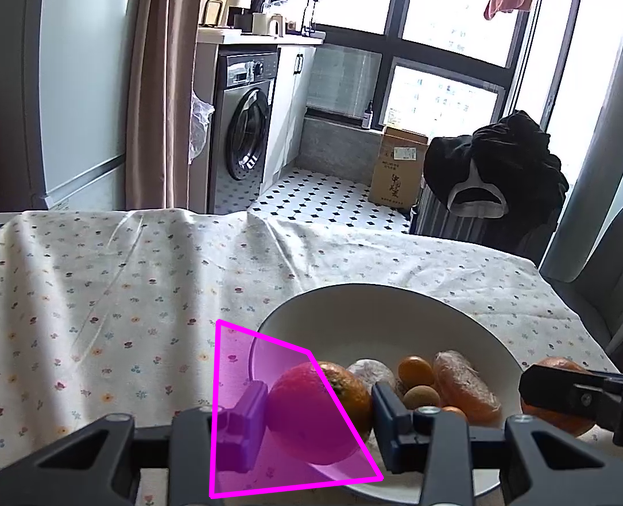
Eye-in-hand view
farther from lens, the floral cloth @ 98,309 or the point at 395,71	the point at 395,71
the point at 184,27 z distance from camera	108.8 centimetres
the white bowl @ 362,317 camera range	35.2 centimetres
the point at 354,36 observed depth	256.8 centimetres
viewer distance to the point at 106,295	35.7 centimetres
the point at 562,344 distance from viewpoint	39.9 centimetres
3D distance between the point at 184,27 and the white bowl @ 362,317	111.0 centimetres
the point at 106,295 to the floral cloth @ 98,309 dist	2.2 centimetres
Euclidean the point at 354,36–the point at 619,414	288.7 centimetres
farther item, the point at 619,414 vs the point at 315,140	the point at 315,140
